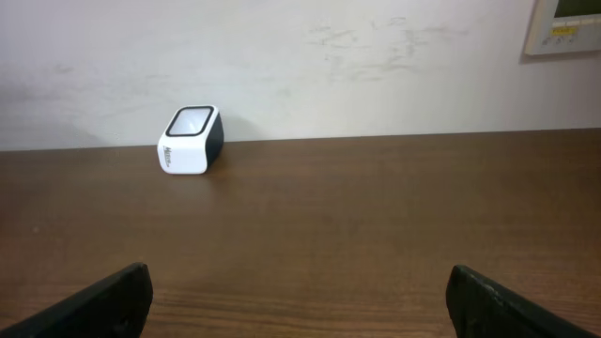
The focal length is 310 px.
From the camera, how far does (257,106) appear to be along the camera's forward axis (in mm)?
616

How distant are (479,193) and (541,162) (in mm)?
154

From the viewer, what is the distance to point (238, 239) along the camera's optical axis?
37.6cm

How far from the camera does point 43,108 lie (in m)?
0.67

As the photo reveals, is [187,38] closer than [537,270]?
No

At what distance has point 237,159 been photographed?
57.6 cm

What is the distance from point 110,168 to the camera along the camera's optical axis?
0.59 m

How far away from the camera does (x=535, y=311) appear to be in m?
0.07

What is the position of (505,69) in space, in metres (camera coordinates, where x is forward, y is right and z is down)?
(0.534, 0.368, -0.173)

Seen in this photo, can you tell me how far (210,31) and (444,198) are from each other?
484mm

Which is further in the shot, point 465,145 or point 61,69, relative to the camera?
point 61,69

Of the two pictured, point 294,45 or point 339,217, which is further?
point 294,45

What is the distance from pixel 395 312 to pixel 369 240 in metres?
0.10

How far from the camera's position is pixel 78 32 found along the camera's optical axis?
0.58 m

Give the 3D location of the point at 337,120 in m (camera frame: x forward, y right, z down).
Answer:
(0.614, 0.080, -0.095)

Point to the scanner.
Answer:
(191, 141)

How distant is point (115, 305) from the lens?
0.253 ft

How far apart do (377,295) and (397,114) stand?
39.9cm

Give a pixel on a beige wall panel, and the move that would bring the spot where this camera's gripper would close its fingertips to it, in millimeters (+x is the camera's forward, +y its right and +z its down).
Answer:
(565,23), offset (382, 423, -263)
